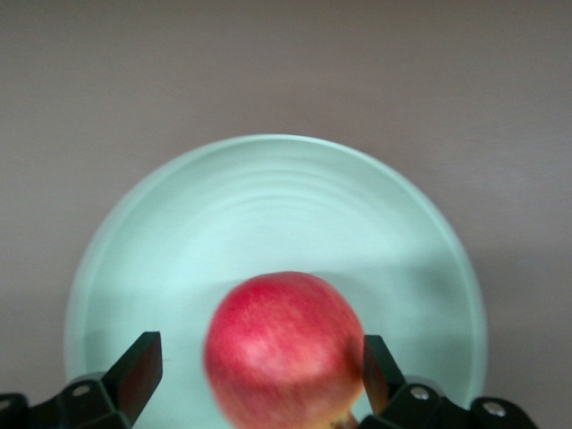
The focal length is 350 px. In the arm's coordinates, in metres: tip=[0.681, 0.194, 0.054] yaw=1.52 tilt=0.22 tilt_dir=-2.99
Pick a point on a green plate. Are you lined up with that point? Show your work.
Green plate: at (243, 207)
Spot straight below the gripper: (265, 341)
Offset right in the image ≈ -0.018 m
Offset up in the image ≈ 0.069 m
Image right, in the arm's axes = (cos(yaw), sin(yaw)) = (cos(1.52), sin(1.52)) = (0.051, 0.999)
Image up, in the arm's axes = (-sin(yaw), cos(yaw)) = (-0.999, 0.051)
Move = offset right · image right + offset up · image up = -0.018 · (0.051, 0.999) + 0.069 · (-0.999, 0.051) = (-0.070, -0.014) m
New position = tip + move = (0.681, 0.194) + (-0.070, -0.014) = (0.611, 0.180) m
Distance to move = √((-0.070)² + (-0.014)²) = 0.071 m
Lined up (within 0.02 m)? 0.071 ≥ 0.02, so no
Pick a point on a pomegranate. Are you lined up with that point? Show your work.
Pomegranate: at (284, 343)
Spot straight below the gripper: (265, 341)
Offset right in the image ≈ 0.010 m
Offset up in the image ≈ 0.005 m
Image right, in the arm's axes = (cos(yaw), sin(yaw)) = (cos(1.52), sin(1.52)) = (0.051, 0.999)
Image up, in the arm's axes = (-sin(yaw), cos(yaw)) = (-0.999, 0.051)
Move = offset right · image right + offset up · image up = 0.010 · (0.051, 0.999) + 0.005 · (-0.999, 0.051) = (-0.004, 0.010) m
New position = tip + move = (0.681, 0.194) + (-0.004, 0.010) = (0.677, 0.204) m
Distance to move = √((-0.004)² + 0.010²) = 0.011 m
Lined up (within 0.02 m)? 0.011 < 0.02, so yes
